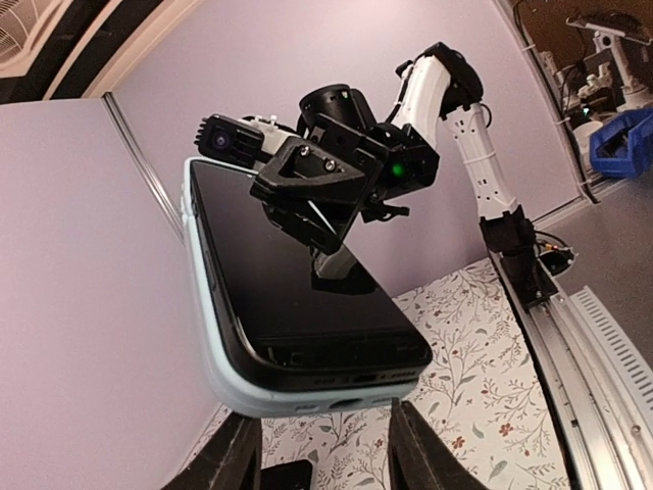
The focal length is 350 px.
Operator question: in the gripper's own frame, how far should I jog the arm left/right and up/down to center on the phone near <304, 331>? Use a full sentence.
To center the phone near <304, 331> on the tool axis, the gripper moves 0.2 inches to the left and 1.0 inches up.
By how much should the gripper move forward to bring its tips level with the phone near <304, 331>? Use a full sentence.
Along the tool axis, the phone near <304, 331> sits beyond the tool tip by 0.4 inches.
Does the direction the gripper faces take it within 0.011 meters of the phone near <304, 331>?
no
